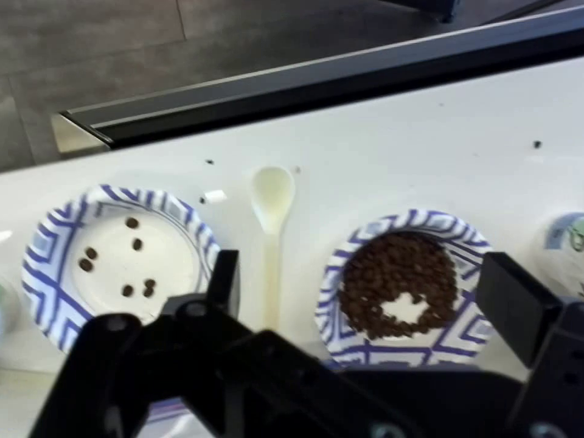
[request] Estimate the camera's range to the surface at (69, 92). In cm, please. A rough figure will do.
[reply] Approximately 112cm
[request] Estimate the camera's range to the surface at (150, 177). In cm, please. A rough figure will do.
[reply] Approximately 35cm
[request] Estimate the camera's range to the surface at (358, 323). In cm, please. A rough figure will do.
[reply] Approximately 38cm
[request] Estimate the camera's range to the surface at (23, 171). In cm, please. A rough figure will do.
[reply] Approximately 35cm
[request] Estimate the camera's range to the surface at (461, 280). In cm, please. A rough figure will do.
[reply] Approximately 38cm
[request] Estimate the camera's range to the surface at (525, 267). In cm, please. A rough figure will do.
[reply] Approximately 39cm
